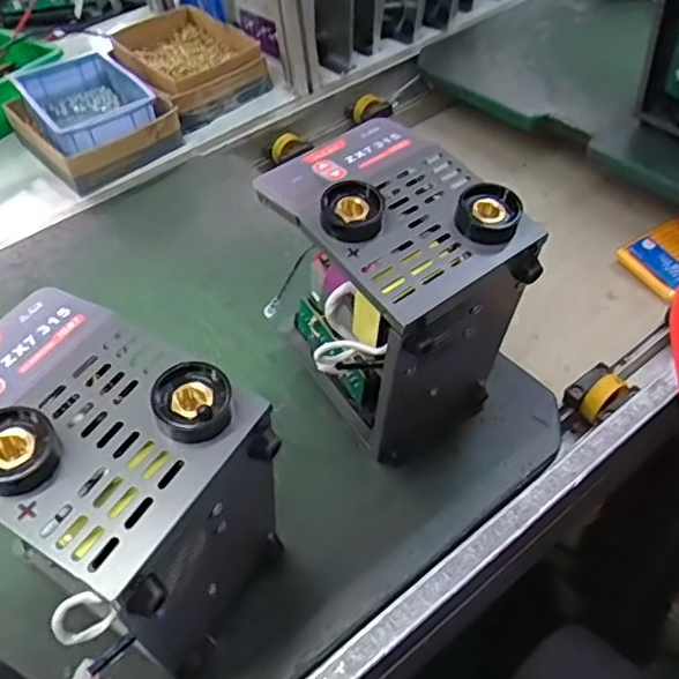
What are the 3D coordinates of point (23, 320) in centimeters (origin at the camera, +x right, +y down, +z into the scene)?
(-17.5, -1.1, 36.0)

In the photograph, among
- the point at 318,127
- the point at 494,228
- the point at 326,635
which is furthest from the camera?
the point at 318,127

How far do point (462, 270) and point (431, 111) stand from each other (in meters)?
0.67

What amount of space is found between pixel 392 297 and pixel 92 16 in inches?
41.55

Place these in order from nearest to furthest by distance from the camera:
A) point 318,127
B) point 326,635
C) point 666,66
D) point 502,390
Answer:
1. point 326,635
2. point 502,390
3. point 666,66
4. point 318,127

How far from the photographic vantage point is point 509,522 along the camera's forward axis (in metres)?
0.49

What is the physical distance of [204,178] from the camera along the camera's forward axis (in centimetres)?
82.4

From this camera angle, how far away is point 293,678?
0.42 m

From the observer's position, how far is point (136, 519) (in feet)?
0.95

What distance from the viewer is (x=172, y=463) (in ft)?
1.01

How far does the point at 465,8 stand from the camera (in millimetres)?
1003

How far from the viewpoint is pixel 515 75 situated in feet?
2.93

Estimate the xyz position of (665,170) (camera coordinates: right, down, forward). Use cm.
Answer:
(36.1, -18.7, 72.1)

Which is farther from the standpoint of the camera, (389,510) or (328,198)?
(389,510)

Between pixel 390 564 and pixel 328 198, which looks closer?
pixel 328 198

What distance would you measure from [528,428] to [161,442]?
0.33 metres

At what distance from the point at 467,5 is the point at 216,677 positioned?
0.97 m

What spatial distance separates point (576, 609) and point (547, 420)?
0.70 m

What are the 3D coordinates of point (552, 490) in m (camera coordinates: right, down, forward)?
(0.165, 0.116, 0.503)

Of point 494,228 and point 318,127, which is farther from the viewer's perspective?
point 318,127

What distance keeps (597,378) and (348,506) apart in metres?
0.27

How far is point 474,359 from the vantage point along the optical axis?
1.779ft

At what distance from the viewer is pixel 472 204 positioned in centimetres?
39.3
